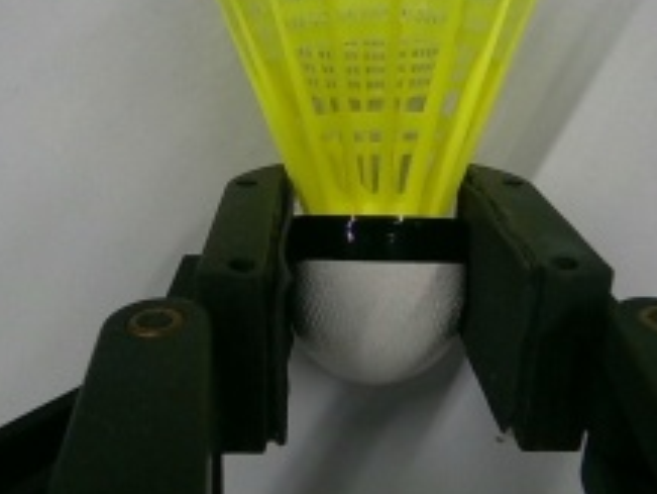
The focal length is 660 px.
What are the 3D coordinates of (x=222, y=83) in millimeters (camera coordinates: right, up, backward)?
(-20, 31, -124)

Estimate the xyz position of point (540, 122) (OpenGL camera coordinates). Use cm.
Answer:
(3.9, 2.3, -12.0)

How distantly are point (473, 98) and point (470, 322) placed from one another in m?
0.029

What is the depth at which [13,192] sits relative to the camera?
0.119 metres

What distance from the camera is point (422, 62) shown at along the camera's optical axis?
75 millimetres

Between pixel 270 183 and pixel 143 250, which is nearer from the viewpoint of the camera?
pixel 270 183

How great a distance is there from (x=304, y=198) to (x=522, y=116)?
0.057m

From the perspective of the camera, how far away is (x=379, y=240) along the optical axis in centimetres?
8.0

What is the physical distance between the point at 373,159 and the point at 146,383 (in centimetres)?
3.6

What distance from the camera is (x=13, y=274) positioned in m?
0.115

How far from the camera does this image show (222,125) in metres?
0.122

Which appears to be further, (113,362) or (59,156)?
(59,156)

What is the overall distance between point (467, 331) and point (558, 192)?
0.132 feet

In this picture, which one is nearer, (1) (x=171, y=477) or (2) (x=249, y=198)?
(1) (x=171, y=477)

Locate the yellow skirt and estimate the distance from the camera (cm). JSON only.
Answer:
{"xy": [376, 25], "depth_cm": 7.3}

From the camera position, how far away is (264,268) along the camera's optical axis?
73mm

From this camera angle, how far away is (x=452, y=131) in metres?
0.079

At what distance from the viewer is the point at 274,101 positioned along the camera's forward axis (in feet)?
0.254
